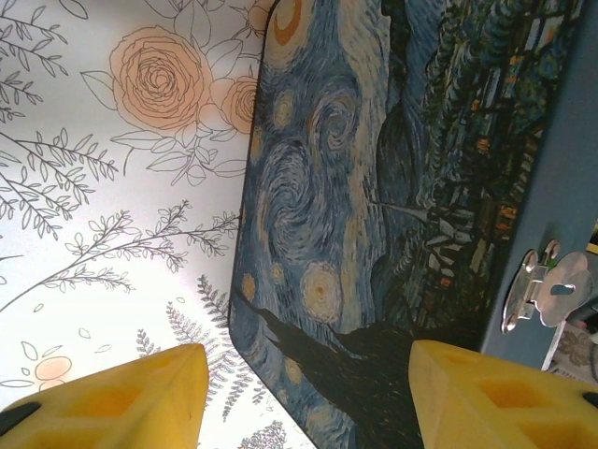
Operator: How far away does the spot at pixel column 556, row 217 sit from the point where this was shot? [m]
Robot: approximately 0.096 meters
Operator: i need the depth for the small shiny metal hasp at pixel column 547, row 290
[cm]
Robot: approximately 10.4 centimeters
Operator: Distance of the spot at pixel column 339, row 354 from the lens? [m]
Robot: approximately 0.125 meters
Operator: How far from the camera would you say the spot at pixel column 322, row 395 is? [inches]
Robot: approximately 5.3 inches
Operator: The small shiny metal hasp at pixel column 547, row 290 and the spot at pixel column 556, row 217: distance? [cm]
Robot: approximately 2.3 centimeters
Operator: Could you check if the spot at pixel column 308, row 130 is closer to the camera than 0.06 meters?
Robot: no
